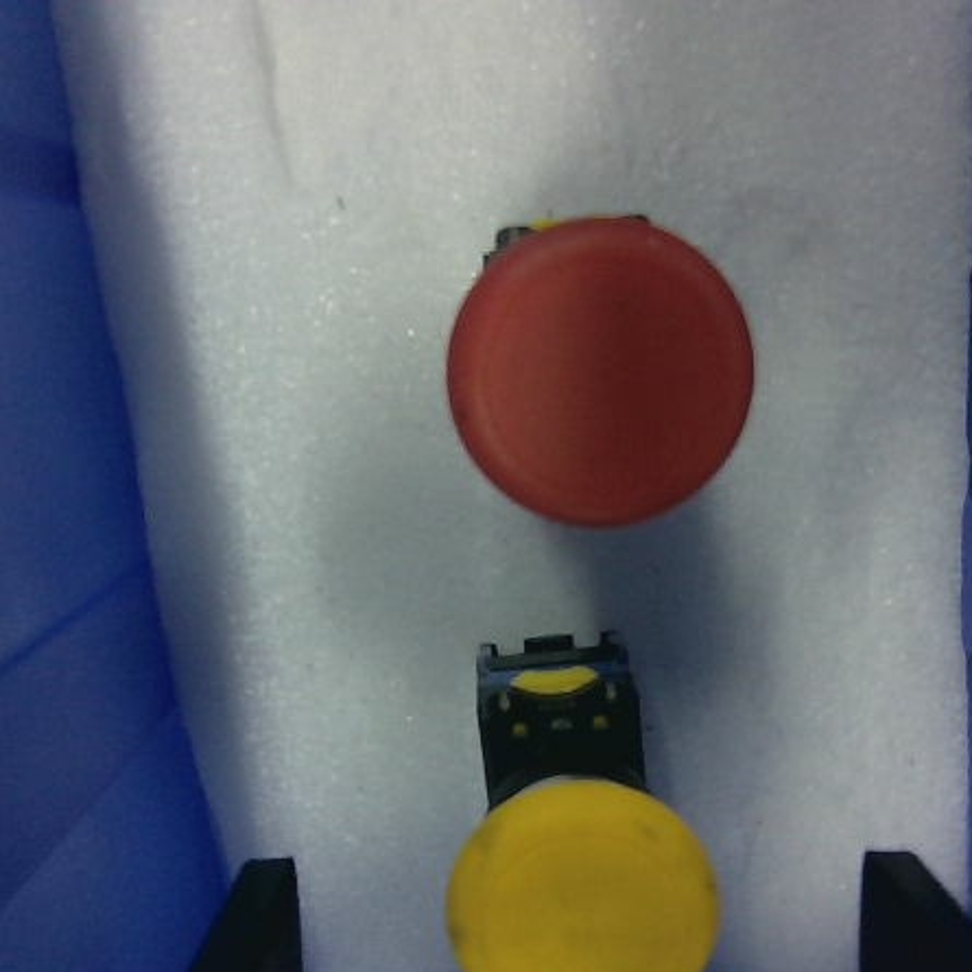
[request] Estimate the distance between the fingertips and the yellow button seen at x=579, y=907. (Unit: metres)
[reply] 0.023 metres
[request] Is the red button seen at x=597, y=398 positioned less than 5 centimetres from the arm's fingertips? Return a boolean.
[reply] False
